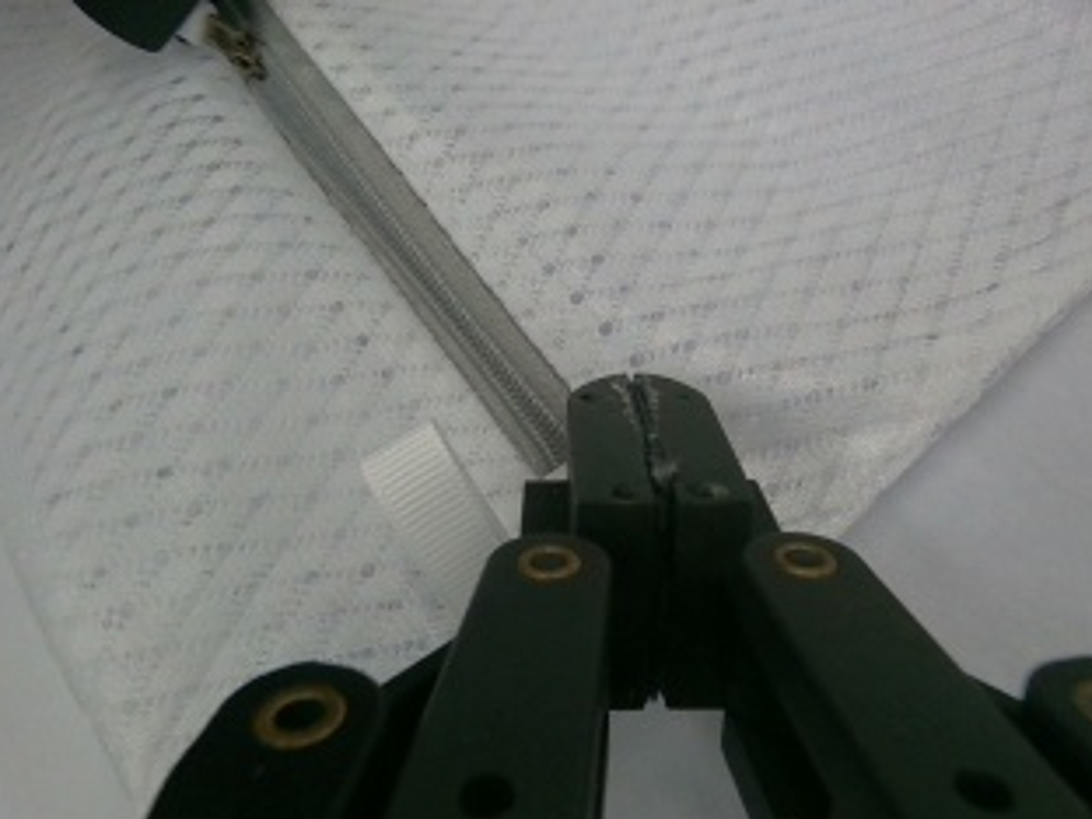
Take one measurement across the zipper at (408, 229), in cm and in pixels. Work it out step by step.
True span ≈ 1.3 cm
Opposite edges: (374, 255), (433, 211)
Span in pixels = √((433 − 374)² + (255 − 211)²) = 74 px
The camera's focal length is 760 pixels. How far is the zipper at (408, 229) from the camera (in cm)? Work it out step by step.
Distance from the camera = focal length × true span ÷ span in pixels = 760 × 1.3 ÷ 74 = 13.4 cm
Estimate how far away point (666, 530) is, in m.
0.07
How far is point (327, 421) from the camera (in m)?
0.11
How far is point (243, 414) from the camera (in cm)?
11.5
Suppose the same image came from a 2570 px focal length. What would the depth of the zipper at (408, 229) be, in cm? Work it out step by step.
Distance from the camera = focal length × true span ÷ span in pixels = 2570 × 1.3 ÷ 74 = 45.1 cm
